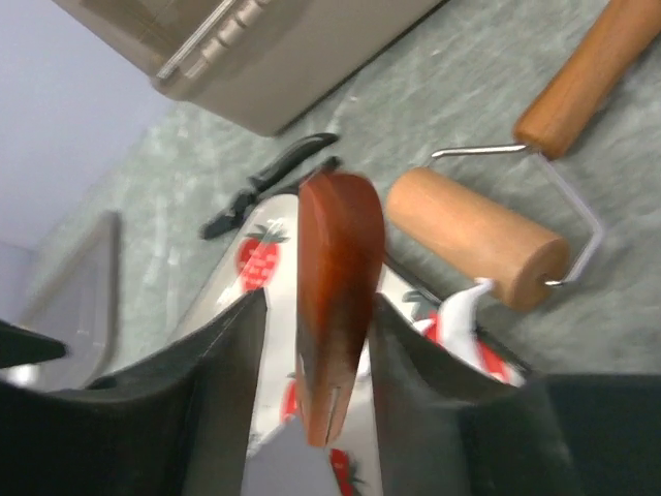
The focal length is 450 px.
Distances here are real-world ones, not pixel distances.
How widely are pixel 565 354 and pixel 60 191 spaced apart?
0.846m

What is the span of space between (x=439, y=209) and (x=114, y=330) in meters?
0.444

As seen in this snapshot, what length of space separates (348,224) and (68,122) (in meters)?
0.724

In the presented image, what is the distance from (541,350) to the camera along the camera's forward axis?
213 mm

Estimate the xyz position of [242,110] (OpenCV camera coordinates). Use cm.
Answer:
(-7.7, -11.9, 38.7)

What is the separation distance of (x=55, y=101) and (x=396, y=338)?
71.6 centimetres

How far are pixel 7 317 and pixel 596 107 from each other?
96.8 cm

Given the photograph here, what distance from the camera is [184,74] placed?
340 mm

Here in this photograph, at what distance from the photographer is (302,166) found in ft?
1.276

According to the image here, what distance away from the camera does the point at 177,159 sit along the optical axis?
0.574 metres

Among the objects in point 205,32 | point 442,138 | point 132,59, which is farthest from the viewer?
point 132,59

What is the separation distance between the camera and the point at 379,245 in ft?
0.329

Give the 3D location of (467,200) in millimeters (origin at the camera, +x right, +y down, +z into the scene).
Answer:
(69, -24, 225)

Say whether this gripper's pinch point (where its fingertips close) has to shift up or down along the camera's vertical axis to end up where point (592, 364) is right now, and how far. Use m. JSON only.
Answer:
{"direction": "down", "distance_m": 0.034}

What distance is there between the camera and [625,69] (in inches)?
8.54

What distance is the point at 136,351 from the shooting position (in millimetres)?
475

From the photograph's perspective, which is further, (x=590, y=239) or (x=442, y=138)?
(x=442, y=138)

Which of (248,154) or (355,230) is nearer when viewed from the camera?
(355,230)

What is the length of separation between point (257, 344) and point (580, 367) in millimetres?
153

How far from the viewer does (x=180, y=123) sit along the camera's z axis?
608 mm

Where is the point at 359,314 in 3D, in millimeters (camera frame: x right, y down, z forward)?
(7, 17, 114)

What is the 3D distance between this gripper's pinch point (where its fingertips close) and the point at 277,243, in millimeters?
226

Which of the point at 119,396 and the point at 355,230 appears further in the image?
the point at 355,230

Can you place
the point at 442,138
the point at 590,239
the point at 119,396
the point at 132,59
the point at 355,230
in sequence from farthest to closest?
the point at 132,59 > the point at 442,138 > the point at 590,239 > the point at 355,230 > the point at 119,396

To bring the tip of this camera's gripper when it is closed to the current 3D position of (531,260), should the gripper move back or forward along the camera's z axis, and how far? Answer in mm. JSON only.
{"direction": "forward", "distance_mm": 42}

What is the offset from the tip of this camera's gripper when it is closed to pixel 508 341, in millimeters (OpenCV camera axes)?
(94, 29, 74)

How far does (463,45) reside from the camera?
313mm
